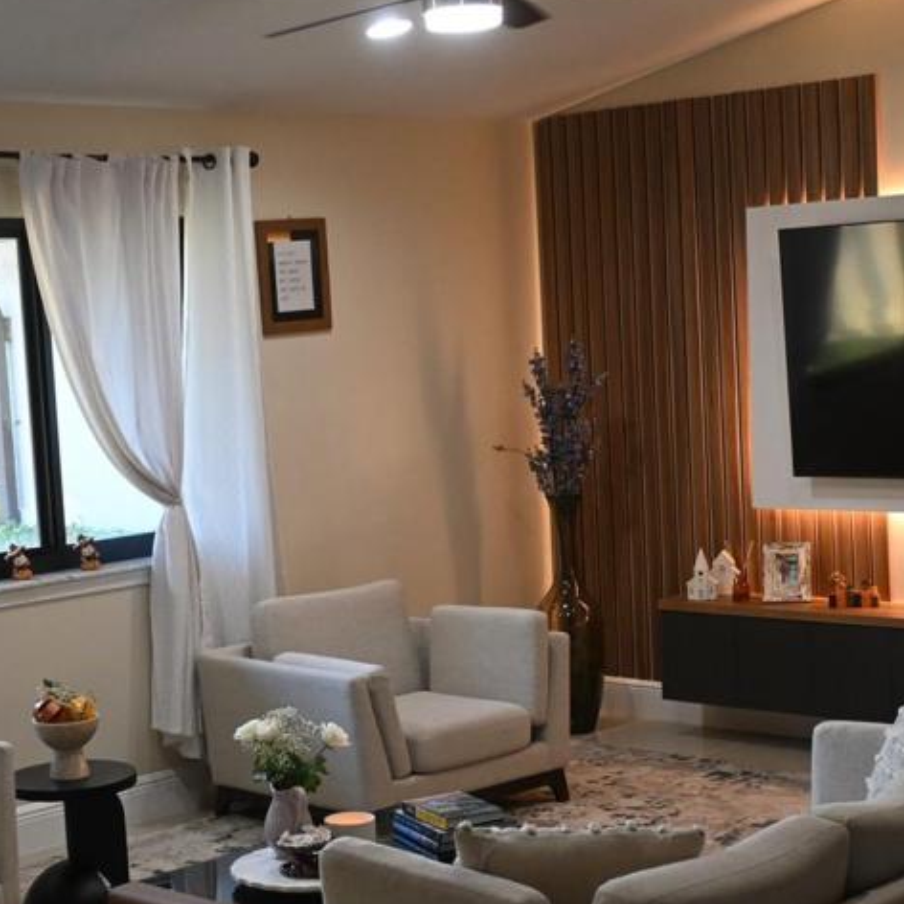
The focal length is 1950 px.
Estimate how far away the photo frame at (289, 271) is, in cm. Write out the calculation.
Edge pixels: (289, 218), (297, 334)
Real size ≈ 42.1 cm
Apparent size = √((297 - 289)² + (334 - 218)²) = 116 px
Depth = focal length × real size / apparent size = 1950 × 42.1 / 116 = 707.7 cm
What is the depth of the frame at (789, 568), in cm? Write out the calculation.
Edge pixels: (786, 541), (786, 602)
Real size ≈ 22.8 cm
Apparent size = 602 - 541 = 61 px
Depth = focal length × real size / apparent size = 1950 × 22.8 / 61 = 728.9 cm
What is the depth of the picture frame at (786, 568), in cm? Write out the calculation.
Edge pixels: (786, 541), (786, 602)
Real size ≈ 22.8 cm
Apparent size = 602 - 541 = 61 px
Depth = focal length × real size / apparent size = 1950 × 22.8 / 61 = 728.9 cm
